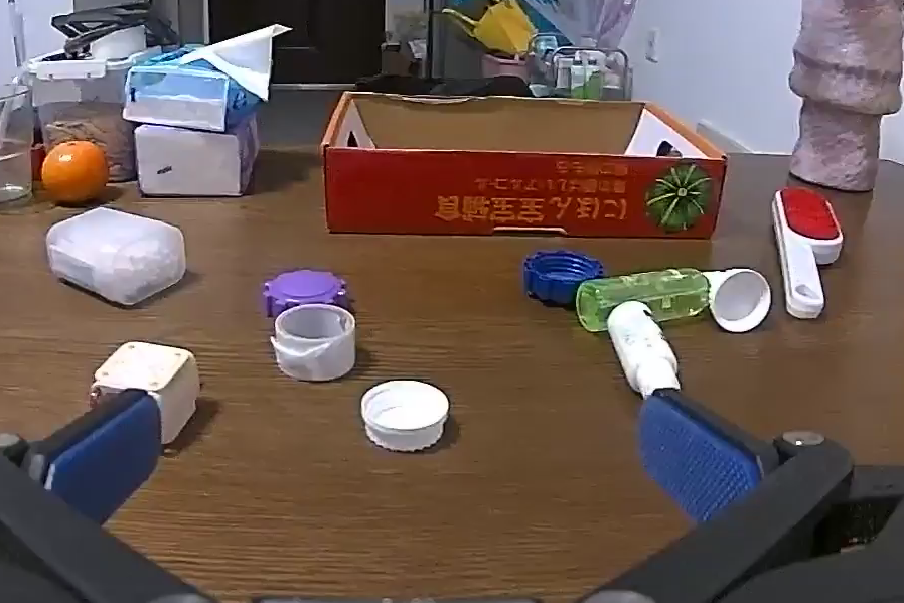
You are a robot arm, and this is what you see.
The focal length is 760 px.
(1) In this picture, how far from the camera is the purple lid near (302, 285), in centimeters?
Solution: approximately 47.3 cm
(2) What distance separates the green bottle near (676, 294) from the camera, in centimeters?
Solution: approximately 45.4 cm
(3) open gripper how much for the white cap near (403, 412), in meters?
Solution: approximately 0.040 m
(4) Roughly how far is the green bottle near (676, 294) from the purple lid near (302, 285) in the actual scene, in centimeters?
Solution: approximately 23.8 cm
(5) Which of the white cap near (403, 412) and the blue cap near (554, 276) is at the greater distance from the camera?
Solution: the blue cap
